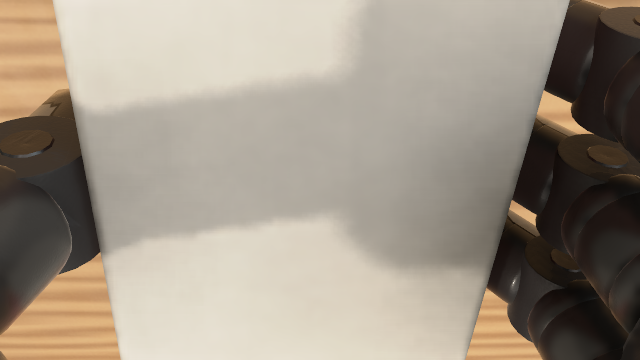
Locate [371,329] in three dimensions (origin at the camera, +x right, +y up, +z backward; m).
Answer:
(0.012, -0.036, -0.148)

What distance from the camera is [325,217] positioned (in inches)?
5.05

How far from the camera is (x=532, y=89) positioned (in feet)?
0.369

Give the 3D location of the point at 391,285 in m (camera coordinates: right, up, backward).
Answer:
(0.016, -0.024, -0.140)

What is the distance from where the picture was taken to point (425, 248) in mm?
134

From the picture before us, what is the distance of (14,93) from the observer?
0.343 m

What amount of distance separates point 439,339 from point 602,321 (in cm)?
3.7

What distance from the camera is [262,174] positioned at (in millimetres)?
122

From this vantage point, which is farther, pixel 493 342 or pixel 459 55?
pixel 493 342

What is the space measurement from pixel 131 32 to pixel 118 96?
13 millimetres

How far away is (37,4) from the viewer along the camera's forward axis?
0.315 metres

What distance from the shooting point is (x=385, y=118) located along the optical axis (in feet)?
0.378

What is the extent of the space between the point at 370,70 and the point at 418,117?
0.014 meters

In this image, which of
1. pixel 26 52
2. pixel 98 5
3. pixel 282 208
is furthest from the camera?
pixel 26 52

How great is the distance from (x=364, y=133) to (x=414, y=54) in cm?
1.8

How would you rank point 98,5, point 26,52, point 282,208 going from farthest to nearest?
point 26,52 → point 282,208 → point 98,5

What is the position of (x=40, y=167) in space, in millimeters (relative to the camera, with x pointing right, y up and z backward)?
(-55, 2, -120)

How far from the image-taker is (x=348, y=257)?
0.135 metres

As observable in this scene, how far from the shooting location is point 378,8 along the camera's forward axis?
0.339 ft

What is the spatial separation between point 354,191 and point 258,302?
3.8cm

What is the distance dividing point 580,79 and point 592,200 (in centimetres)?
2.5

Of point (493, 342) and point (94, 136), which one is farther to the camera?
point (493, 342)
